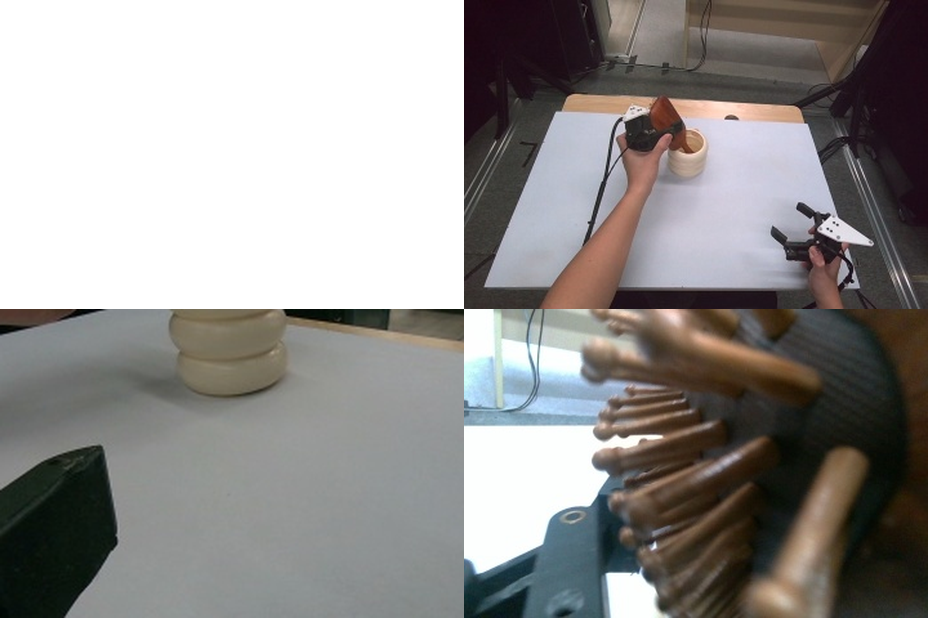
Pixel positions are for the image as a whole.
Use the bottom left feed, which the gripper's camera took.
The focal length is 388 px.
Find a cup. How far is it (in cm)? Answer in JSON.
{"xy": [228, 327], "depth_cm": 30.4}
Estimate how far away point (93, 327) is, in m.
0.570
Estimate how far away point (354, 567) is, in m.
0.177
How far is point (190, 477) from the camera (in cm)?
24.4
